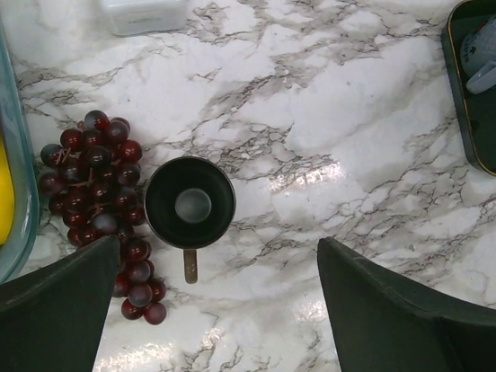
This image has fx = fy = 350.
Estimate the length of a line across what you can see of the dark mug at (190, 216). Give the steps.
Real size ≈ 6.4 cm
Edge pixels: (146, 190), (221, 235)
Size in the image = √((221 − 146)² + (235 − 190)²) = 87 px
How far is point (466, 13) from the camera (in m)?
0.362
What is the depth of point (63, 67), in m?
0.335
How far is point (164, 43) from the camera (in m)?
0.344
